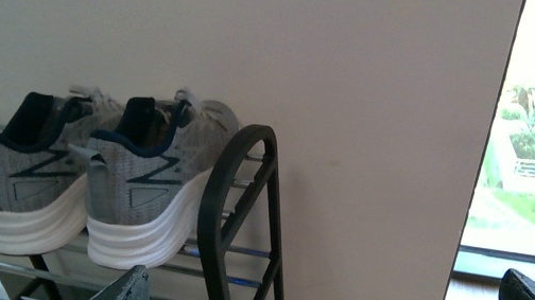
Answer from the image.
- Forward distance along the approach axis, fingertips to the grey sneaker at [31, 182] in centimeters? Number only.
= 25.3
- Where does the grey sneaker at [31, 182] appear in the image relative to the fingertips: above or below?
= above
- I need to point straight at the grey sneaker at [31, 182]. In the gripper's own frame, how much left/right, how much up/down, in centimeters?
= 24.3 left; 11.9 down
